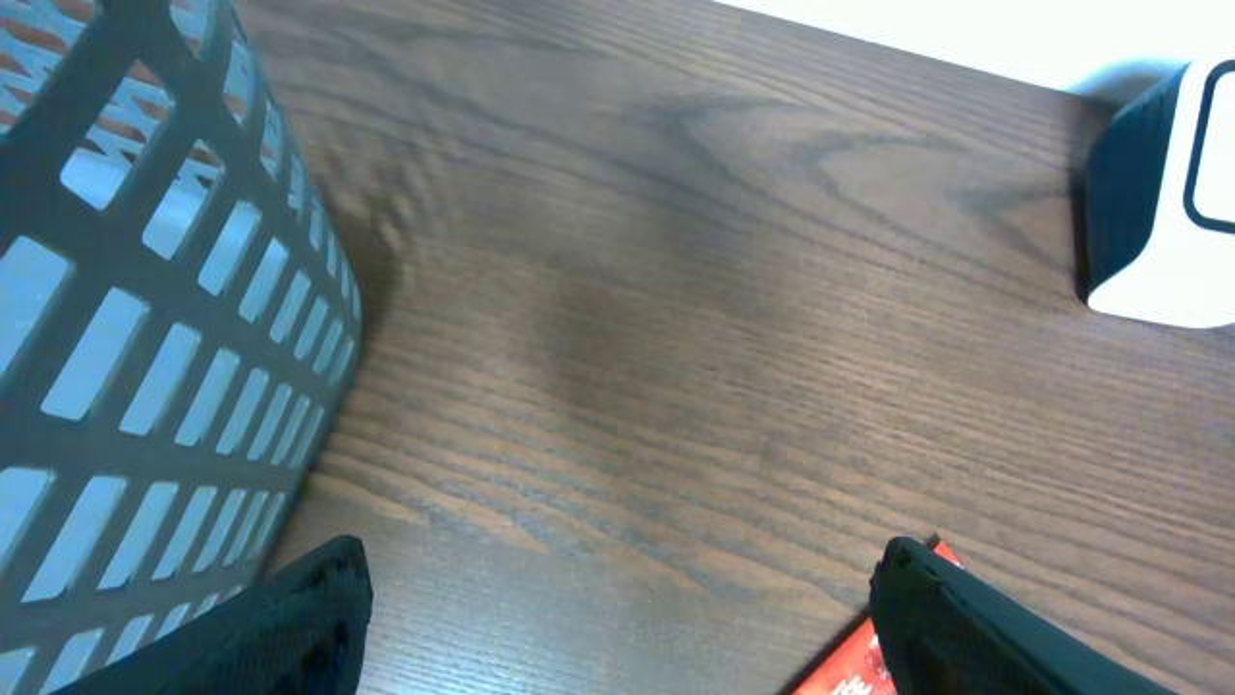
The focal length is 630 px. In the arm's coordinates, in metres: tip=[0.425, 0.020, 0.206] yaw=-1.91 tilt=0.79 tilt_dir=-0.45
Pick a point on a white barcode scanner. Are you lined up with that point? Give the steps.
White barcode scanner: at (1160, 176)
Going straight down, the gripper lands at: (569, 560)
Error right in the picture: about 0.287 m
Error up in the picture: about 0.185 m
Picture right, in the arm's axes = (cos(yaw), sin(yaw)) = (cos(-1.91), sin(-1.91)) = (-0.333, -0.943)
Picture up, in the arm's axes = (-sin(yaw), cos(yaw)) = (0.943, -0.333)
Move = error right * picture right + error up * picture up = 0.287 * (-0.333, -0.943) + 0.185 * (0.943, -0.333) = (0.079, -0.332) m
New position = tip + move = (0.425, 0.020) + (0.079, -0.332) = (0.504, -0.312) m
Distance to move = sqrt(0.079^2 + (-0.332)^2) = 0.341 m
Lined up (within 0.02 m)? 0.341 >= 0.02, so no
